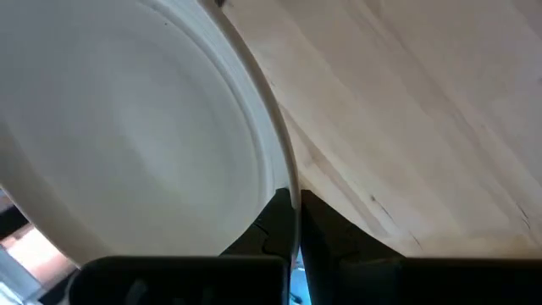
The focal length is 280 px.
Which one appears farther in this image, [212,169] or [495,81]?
[495,81]

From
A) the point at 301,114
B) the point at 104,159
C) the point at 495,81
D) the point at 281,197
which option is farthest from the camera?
the point at 301,114

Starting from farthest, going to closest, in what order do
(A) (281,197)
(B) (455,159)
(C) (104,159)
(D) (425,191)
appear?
(D) (425,191), (B) (455,159), (C) (104,159), (A) (281,197)

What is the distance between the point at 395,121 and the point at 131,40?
0.794 feet

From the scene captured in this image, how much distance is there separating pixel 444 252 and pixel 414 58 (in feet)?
0.786

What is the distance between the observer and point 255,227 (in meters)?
0.072

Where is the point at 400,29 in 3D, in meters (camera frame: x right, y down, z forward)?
(0.106, -0.104, 0.226)

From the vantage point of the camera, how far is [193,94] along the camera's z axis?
11.9cm

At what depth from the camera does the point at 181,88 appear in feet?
0.395

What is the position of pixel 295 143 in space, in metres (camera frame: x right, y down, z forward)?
(0.031, -0.016, 0.378)

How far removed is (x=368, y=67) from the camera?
0.849ft

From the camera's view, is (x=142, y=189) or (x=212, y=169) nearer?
(x=212, y=169)

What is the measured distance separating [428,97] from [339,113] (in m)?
0.091

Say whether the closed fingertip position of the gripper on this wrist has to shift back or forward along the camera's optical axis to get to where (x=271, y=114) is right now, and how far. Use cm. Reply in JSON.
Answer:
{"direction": "back", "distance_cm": 2.7}

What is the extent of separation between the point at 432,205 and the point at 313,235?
282 mm

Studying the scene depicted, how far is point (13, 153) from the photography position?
0.526 ft

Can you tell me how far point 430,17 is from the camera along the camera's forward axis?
0.685ft

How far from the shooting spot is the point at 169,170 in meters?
0.146

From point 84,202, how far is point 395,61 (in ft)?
0.866

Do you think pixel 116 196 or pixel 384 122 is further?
pixel 384 122

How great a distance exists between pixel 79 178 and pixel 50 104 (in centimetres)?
4.6

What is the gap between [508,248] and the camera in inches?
10.94

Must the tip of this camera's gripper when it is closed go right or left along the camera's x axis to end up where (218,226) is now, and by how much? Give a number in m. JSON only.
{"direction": "left", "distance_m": 0.039}

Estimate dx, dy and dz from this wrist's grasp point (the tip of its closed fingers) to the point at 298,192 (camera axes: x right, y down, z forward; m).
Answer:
(-0.002, -0.007, -0.019)

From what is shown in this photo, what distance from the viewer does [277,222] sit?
7.5 cm

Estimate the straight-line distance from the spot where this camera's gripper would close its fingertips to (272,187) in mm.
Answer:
14

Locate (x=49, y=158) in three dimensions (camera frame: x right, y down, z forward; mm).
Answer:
(-134, 2, 163)
